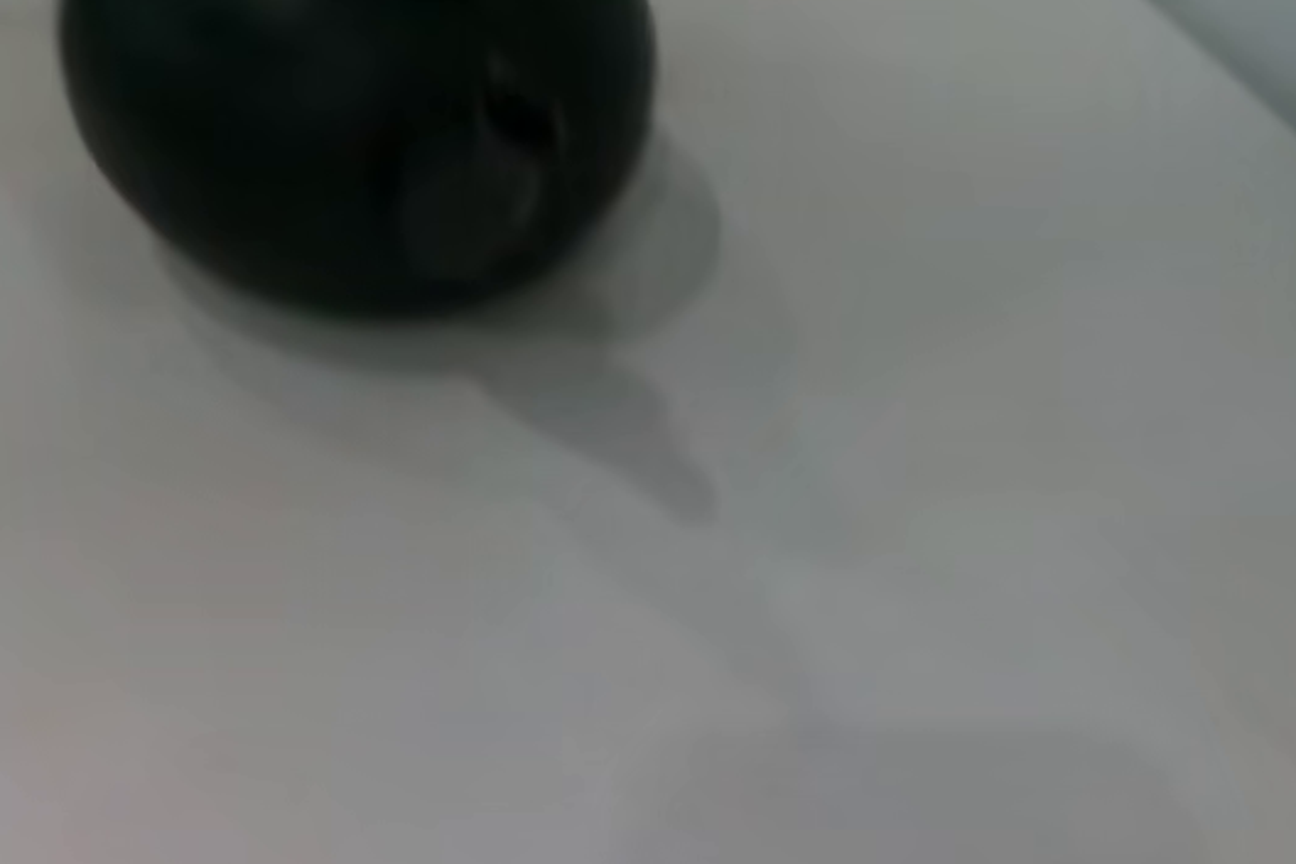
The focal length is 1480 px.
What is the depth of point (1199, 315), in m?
0.370
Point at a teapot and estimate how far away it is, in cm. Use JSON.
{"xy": [352, 84], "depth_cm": 27.4}
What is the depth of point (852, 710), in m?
0.274
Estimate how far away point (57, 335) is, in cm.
31.9
